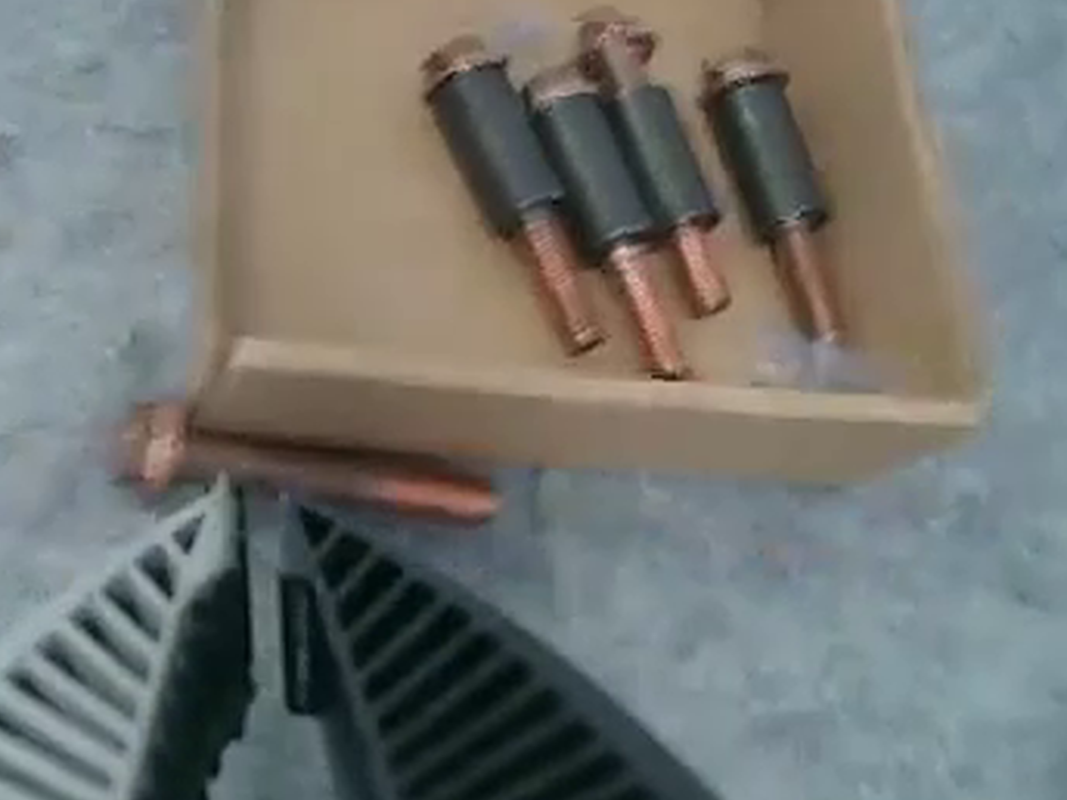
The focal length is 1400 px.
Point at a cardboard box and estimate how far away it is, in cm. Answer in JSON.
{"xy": [566, 420], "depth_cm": 26.3}
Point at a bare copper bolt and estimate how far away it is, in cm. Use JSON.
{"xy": [314, 472], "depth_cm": 26.4}
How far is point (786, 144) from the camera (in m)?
0.336
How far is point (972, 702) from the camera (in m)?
0.289
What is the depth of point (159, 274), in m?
0.286
